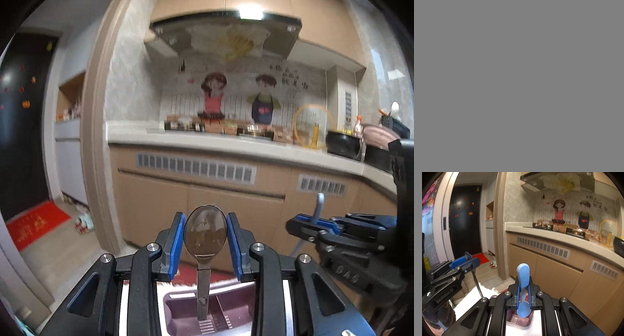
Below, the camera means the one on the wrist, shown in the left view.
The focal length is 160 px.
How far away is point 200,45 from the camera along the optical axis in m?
0.845

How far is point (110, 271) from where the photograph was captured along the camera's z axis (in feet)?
0.173

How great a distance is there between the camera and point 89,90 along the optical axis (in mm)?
595

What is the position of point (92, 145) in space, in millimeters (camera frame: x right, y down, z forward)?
(-600, -162, 675)

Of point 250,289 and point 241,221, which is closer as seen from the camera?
point 250,289

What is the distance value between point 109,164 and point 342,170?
3.978 ft

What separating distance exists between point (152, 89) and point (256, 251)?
4.346 feet

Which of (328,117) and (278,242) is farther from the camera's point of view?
(328,117)

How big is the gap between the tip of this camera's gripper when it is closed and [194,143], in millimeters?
547

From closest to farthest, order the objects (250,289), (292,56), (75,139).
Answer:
(250,289) → (292,56) → (75,139)

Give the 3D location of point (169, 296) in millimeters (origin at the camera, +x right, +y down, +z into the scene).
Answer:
(-63, 207, 211)

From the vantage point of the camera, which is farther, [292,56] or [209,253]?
[292,56]

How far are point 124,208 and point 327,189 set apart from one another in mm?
1122

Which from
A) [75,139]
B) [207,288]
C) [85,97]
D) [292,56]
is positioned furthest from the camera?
[75,139]

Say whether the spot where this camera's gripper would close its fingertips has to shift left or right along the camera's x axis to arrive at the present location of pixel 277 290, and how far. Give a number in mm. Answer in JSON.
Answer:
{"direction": "right", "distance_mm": 28}

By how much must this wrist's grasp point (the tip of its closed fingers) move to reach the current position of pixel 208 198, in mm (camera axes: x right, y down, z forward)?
(9, 67, 599)

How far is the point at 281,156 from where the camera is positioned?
1.886 ft

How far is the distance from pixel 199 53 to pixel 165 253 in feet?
4.740

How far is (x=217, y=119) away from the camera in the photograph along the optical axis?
117.7cm

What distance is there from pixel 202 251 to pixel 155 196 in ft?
2.466

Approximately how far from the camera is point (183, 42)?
87.4 centimetres

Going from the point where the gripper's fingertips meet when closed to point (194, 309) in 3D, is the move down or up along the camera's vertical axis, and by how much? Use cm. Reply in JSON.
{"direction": "down", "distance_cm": 21.6}

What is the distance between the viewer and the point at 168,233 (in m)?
0.087

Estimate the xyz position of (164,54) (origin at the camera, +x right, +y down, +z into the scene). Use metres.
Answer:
(-0.360, -1.046, 1.042)

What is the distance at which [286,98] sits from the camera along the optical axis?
0.994 meters

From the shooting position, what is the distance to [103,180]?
2.583 ft

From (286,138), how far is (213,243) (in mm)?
1172
